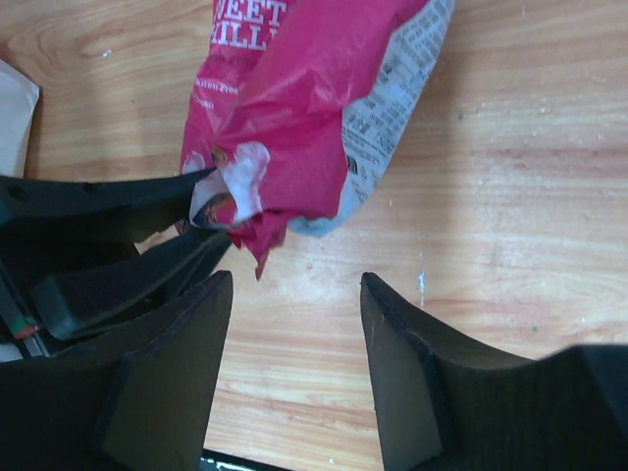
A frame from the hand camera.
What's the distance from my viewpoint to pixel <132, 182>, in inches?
Pixel <132, 182> sits about 7.5 in away.

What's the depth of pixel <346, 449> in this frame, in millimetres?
That's 301 mm.

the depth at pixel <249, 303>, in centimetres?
Approximately 29.9 cm.

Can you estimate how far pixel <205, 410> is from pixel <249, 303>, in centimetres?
Just about 18.4 cm.

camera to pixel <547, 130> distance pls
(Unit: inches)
8.0 in, roughly.

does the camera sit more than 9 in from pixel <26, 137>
Yes

